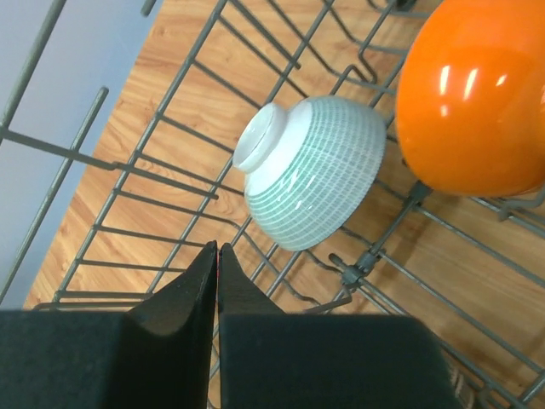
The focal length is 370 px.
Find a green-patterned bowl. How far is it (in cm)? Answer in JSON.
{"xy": [310, 148], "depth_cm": 20.7}
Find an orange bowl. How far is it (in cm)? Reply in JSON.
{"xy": [498, 89], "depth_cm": 14.9}
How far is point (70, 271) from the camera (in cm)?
25.5
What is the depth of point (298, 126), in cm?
21.6
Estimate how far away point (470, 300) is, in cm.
24.3
